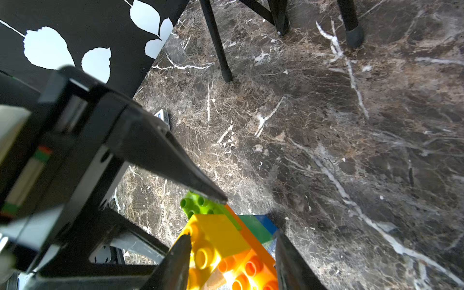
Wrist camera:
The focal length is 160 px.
(1) Relative to my fingertips, how far to the side is the orange crossbar at pixel (251, 271) in inches? Use signs: + is right.
Solution: 0.5
(2) Which way is the lime brick at pixel (198, 204) from the fingertips, left or right, and how far in inches? Count right as positive.
Solution: -1.2
(3) How much does the wrist need to advance for the fingertips to be even with the lime brick at pixel (198, 204) in inches?
Solution: 1.9
(4) Along the viewing direction, how far away is the orange crossbar at pixel (251, 271) in inches?
Solution: 4.3
